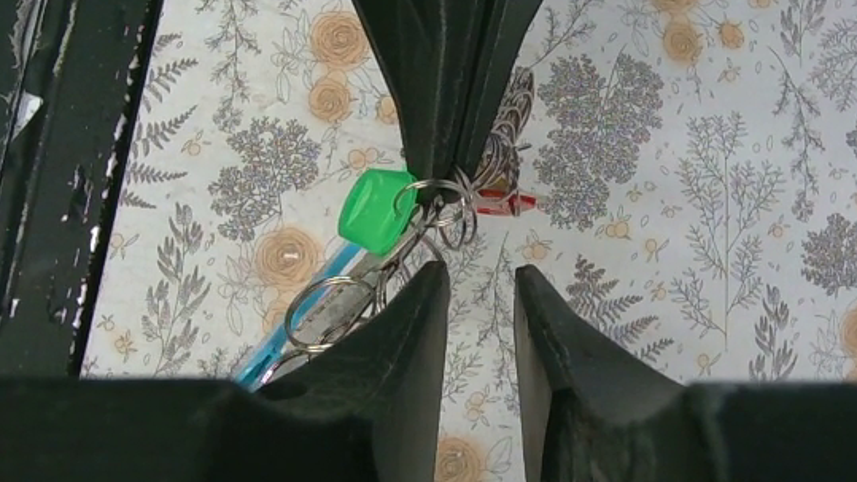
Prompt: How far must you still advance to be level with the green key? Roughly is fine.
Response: About 16 millimeters

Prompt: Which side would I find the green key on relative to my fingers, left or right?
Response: Left

